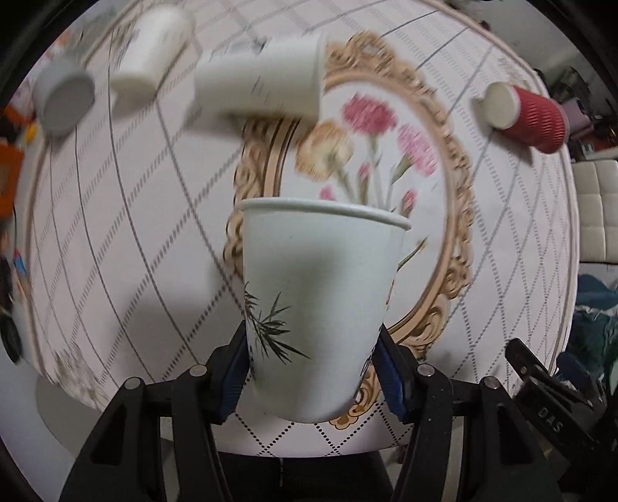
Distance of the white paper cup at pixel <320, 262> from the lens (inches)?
2.7 inches.
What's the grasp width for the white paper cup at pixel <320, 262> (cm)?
5.2 centimetres.
